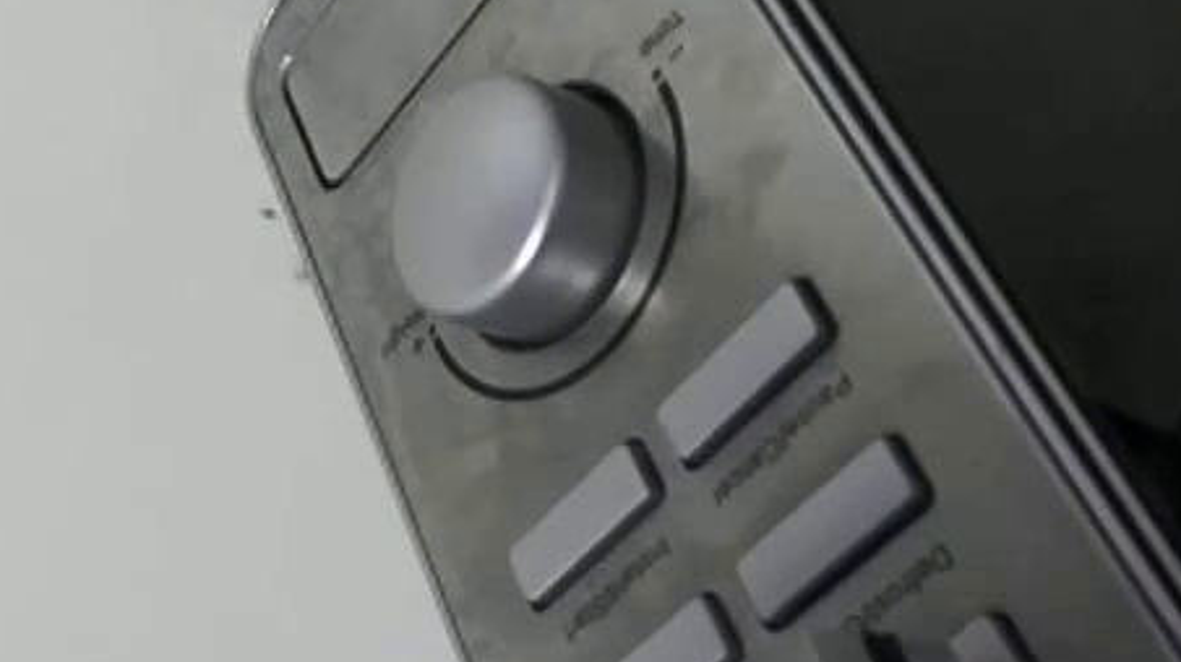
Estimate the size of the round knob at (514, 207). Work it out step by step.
True size ≈ 3.0 cm
Opposite edges: (477, 337), (550, 84)
Size in pixels = √((550 − 477)² + (337 − 84)²) = 263 px
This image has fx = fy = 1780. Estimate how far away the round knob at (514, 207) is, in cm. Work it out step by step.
Depth = focal length × true size / size in pixels = 1780 × 3.0 / 263 = 20.3 cm
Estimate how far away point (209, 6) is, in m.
0.284
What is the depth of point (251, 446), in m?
0.380
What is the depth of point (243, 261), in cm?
33.4
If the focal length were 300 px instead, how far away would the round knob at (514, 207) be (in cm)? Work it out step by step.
Depth = focal length × true size / size in pixels = 300 × 3.0 / 263 = 3.4 cm
